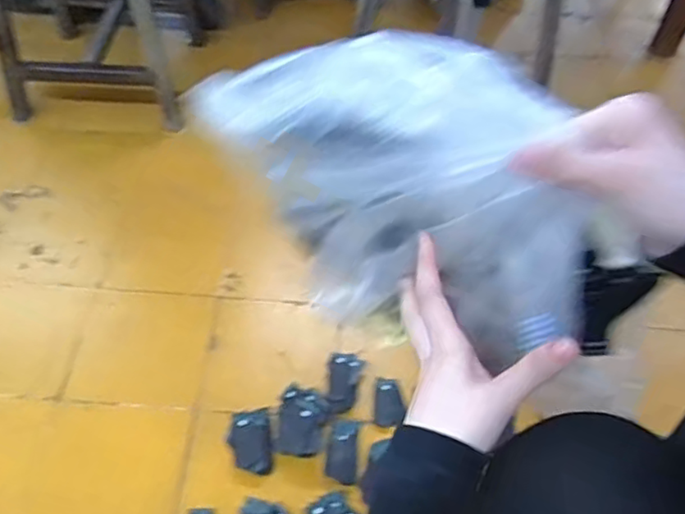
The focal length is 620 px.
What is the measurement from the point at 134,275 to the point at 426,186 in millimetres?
705

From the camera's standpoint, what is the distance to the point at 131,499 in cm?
79.0

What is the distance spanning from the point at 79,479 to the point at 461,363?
2.071ft

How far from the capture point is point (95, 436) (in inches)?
32.36

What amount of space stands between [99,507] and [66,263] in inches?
15.90

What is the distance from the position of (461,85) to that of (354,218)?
11.9 centimetres

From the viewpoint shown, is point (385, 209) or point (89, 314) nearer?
point (385, 209)

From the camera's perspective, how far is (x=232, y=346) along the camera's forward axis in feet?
2.99

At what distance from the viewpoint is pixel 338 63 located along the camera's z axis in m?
0.38

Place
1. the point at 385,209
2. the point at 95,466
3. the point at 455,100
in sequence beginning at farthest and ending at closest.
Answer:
the point at 95,466
the point at 385,209
the point at 455,100

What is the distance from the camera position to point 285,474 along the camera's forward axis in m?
0.80

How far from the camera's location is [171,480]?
31.73 inches

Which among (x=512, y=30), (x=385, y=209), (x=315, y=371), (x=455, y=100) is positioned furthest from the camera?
(x=512, y=30)

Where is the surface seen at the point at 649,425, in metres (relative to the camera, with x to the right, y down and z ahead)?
(0.516, 0.284, 1.054)

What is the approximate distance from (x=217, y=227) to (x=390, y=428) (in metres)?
0.43

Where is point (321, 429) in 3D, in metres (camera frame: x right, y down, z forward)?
(-0.028, 0.233, 0.835)

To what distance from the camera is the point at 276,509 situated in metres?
0.76

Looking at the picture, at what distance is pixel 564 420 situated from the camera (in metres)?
0.40

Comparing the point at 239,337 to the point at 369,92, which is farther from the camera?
the point at 239,337

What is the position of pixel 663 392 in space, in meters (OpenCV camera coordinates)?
(0.531, 0.225, 1.039)

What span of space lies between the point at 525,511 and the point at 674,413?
2.633 ft

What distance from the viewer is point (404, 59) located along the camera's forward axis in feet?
1.24

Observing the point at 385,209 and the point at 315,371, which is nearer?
the point at 385,209
